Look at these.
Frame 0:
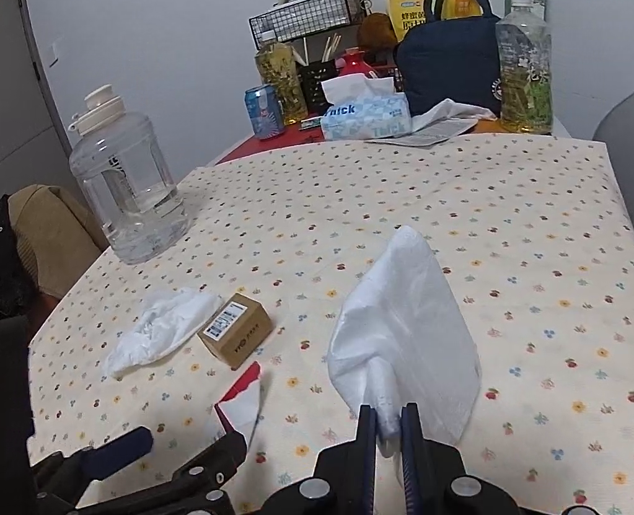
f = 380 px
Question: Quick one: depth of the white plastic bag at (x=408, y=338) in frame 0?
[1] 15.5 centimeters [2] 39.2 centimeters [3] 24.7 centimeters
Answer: 1

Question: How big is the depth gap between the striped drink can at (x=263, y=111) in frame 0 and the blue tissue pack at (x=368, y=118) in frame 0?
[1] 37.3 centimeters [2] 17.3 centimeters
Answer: 2

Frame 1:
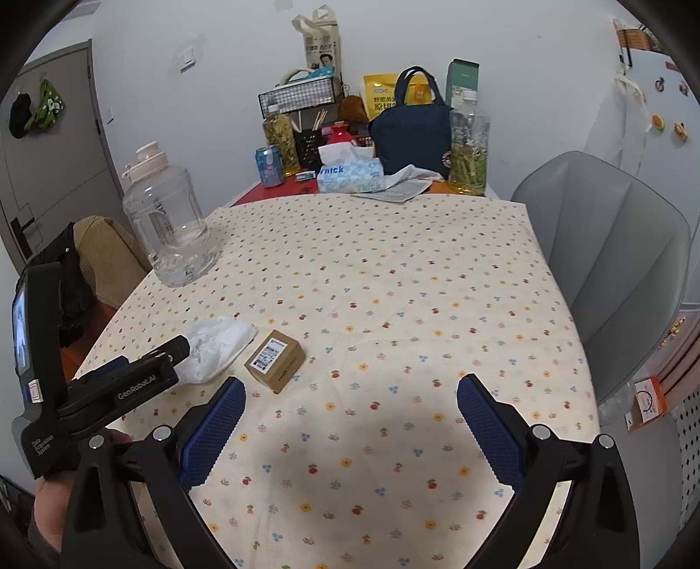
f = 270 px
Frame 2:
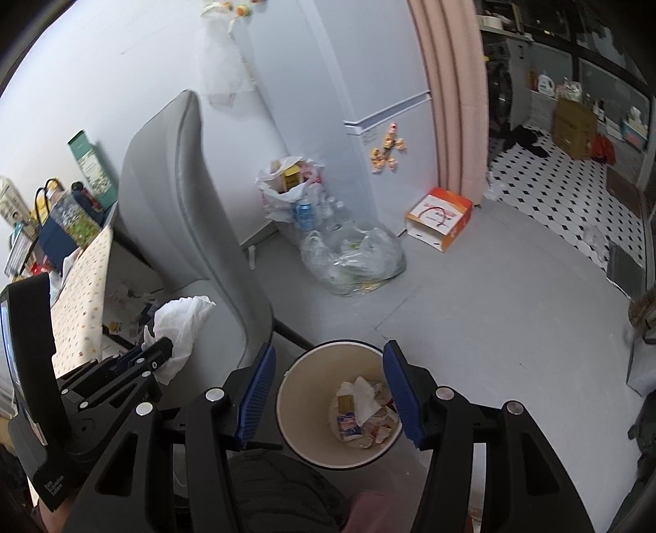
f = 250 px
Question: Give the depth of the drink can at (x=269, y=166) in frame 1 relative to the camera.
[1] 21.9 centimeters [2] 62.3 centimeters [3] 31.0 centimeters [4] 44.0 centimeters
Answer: 2

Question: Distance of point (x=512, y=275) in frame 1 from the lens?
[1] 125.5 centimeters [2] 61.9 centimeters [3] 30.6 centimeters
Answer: 3

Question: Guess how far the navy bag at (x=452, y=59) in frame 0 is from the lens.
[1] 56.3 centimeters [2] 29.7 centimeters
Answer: 1

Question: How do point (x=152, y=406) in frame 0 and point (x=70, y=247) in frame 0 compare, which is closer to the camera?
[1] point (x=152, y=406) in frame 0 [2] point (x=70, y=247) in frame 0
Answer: 1

